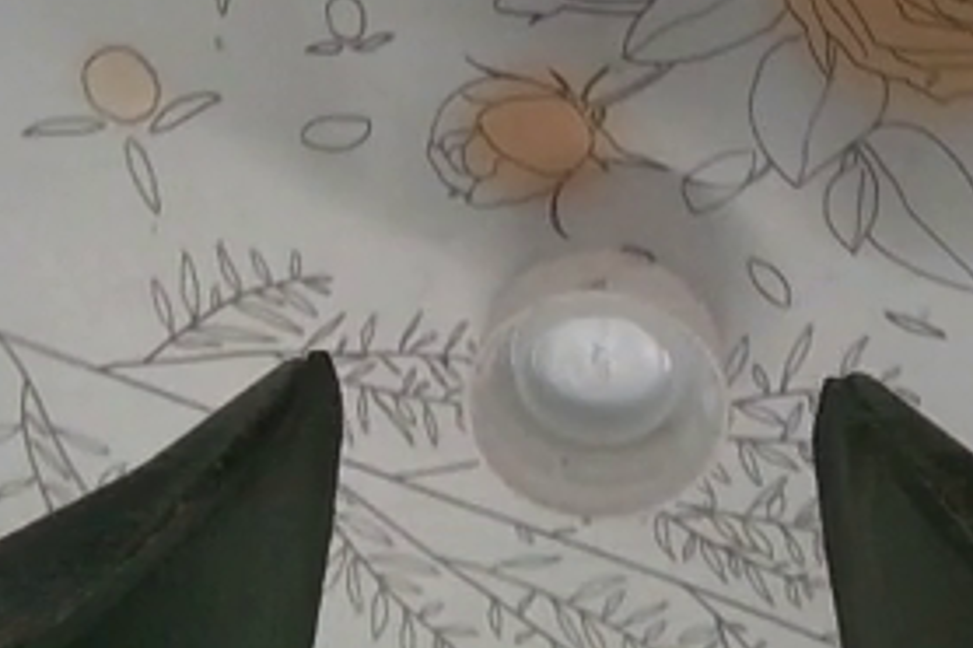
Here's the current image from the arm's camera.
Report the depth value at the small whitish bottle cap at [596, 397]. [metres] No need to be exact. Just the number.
0.17

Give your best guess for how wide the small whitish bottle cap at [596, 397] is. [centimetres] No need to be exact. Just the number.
3

